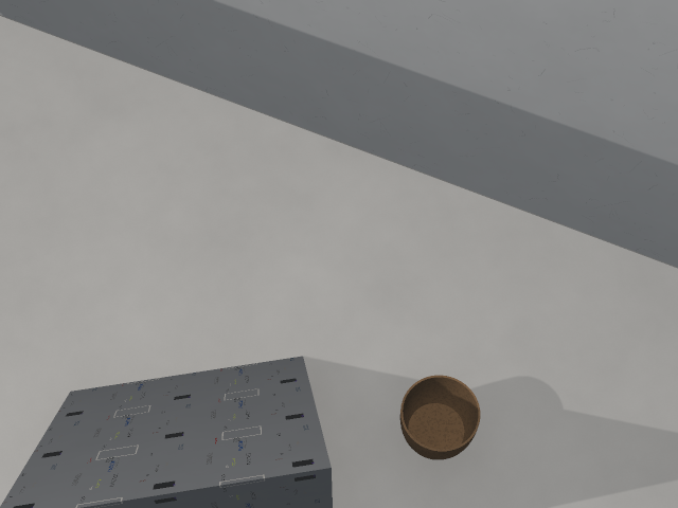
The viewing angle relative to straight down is 27°.
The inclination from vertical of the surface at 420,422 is 90°.
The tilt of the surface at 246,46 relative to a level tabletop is 90°.
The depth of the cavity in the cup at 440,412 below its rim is 32 millimeters.
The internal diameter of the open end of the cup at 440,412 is 43 millimeters.
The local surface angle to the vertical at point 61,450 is 35°.
